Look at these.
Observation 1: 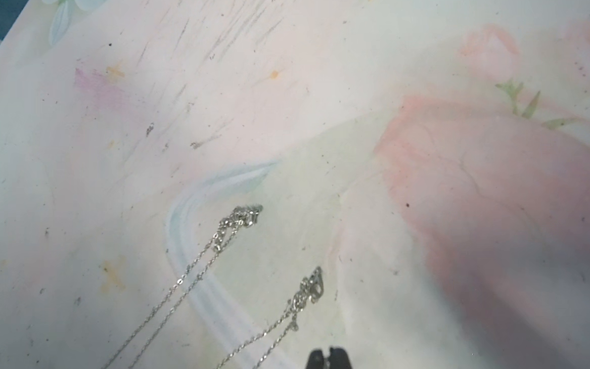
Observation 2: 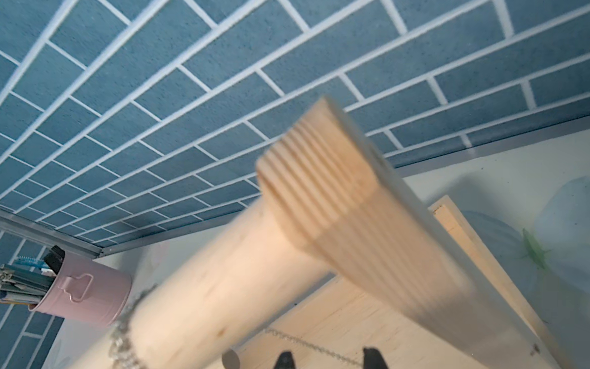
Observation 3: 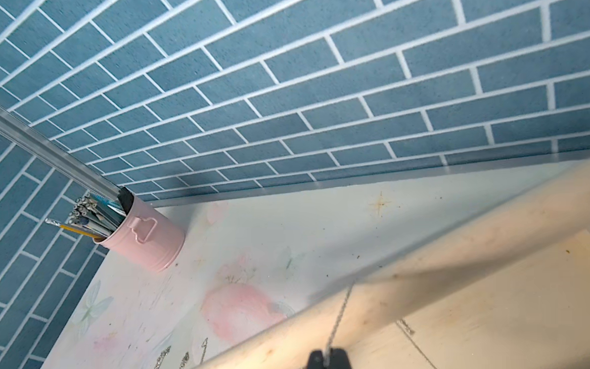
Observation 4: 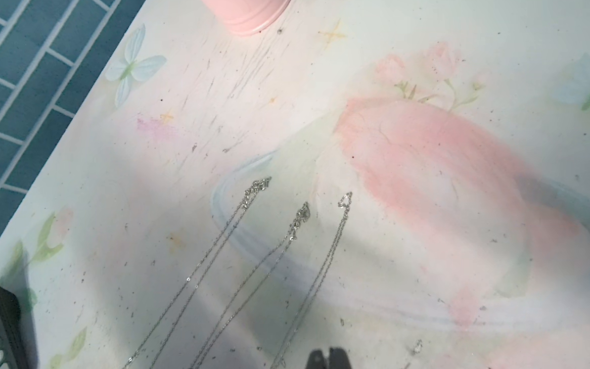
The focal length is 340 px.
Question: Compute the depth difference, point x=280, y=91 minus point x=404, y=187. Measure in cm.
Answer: 8.2

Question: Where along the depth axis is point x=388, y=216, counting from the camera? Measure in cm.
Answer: 22.5

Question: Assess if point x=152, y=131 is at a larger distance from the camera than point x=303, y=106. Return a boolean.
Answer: true

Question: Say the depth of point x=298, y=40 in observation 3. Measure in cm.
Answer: 36.5

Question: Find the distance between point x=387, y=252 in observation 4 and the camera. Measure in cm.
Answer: 21.9

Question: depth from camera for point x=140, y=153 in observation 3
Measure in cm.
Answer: 69.8

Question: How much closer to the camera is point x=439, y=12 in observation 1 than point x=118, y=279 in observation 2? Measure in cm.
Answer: 48.1

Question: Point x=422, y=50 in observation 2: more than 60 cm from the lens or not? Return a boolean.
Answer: false

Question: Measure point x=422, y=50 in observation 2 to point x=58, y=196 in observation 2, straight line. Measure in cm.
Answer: 67.5

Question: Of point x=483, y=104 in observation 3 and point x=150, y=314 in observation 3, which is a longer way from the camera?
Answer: point x=150, y=314 in observation 3

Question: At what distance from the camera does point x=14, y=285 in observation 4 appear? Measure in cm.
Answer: 42.3

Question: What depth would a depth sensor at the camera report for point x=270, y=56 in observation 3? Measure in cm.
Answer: 39.6

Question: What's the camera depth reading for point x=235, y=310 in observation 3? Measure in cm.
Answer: 50.2

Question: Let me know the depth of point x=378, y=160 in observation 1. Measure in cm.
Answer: 15.4

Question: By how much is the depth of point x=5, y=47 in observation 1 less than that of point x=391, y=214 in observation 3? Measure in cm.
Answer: 9.7

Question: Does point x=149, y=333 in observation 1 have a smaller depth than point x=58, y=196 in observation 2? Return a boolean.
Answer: true

